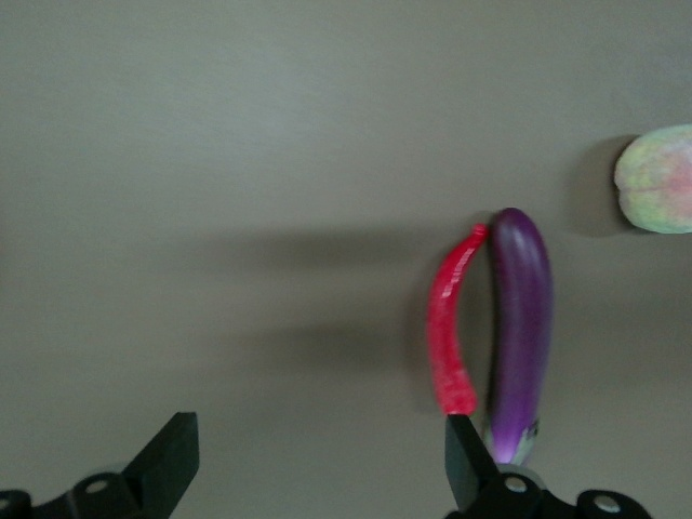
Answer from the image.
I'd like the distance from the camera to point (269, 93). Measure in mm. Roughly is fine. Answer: 286
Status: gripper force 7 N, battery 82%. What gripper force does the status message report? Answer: 7 N
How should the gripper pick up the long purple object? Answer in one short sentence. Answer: Close the jaws gently across its narrow width near the middle, without knocking the thing beside it.
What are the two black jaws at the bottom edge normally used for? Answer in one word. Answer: Gripping
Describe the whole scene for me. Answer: A red chili-shaped item and a purple eggplant-shaped item lie side by side on a plain grey surface, with a rounded pale green and pink item at the right edge. Two black gripper jaws reach in from the bottom, and soft shadows fall to the left of the items.
